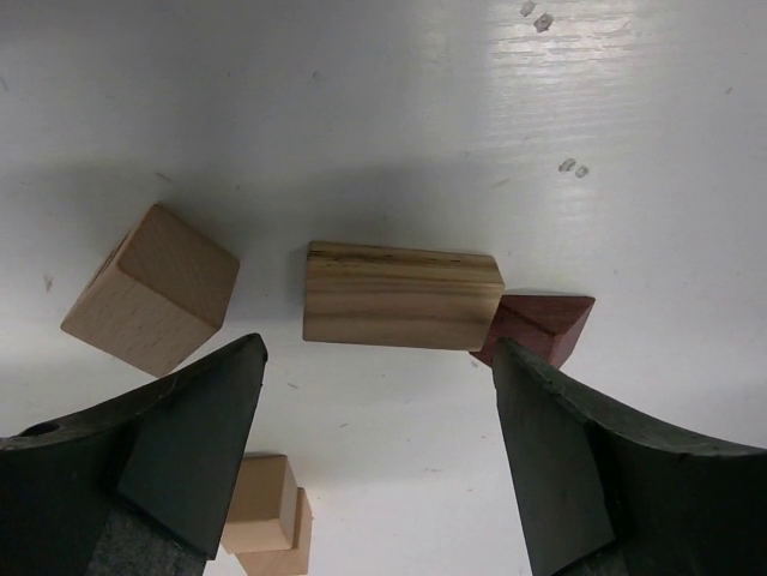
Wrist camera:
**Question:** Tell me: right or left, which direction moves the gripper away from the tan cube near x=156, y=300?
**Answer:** Right

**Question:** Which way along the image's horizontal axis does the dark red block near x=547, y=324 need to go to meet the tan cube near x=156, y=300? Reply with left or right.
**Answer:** Left

